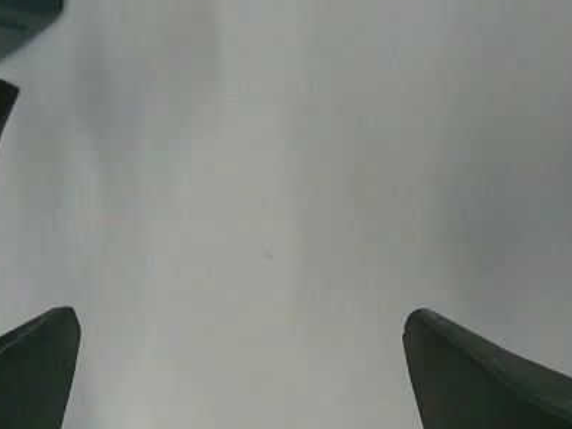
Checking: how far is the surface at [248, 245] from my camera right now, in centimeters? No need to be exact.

38 cm.

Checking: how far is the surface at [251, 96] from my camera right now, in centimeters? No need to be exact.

38 cm.

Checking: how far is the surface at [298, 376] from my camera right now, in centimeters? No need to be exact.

35 cm.

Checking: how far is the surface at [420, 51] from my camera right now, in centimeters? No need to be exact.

31 cm.

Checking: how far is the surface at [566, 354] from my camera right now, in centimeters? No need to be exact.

26 cm.

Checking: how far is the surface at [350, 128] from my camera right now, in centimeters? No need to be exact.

33 cm.

